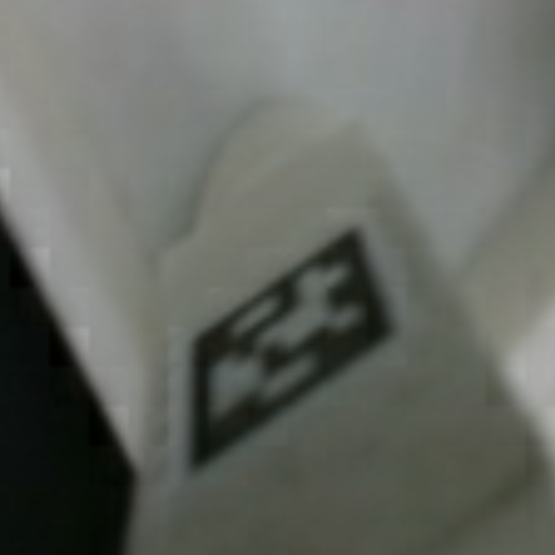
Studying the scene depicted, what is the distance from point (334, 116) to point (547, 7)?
38 mm

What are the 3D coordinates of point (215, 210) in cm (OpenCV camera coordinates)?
(-1.0, -0.6, 13.0)

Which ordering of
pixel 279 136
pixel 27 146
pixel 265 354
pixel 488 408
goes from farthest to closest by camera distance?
pixel 279 136, pixel 27 146, pixel 265 354, pixel 488 408

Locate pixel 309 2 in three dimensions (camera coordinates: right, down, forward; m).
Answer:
(0.005, -0.026, 0.130)

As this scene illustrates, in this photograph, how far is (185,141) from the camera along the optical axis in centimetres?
13.3

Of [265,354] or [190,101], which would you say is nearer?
[265,354]

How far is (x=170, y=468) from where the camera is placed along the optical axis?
7.2 cm

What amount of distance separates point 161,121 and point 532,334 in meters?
0.063

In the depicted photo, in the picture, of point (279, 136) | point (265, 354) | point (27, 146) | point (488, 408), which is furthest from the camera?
point (279, 136)

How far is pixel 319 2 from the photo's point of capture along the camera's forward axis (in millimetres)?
130

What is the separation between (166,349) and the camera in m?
0.081

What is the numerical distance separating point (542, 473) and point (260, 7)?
0.297 ft

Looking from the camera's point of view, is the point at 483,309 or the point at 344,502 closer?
the point at 344,502

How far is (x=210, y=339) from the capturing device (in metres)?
0.086

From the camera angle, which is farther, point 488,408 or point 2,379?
point 2,379

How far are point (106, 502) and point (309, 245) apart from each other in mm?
71

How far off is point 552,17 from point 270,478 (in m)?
0.091

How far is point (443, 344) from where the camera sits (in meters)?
0.062

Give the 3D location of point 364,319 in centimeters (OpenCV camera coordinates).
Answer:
(0.8, 0.2, 7.2)

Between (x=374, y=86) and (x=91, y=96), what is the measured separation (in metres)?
0.048

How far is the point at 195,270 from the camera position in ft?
0.300

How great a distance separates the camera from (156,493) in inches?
2.77

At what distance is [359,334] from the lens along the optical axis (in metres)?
0.070
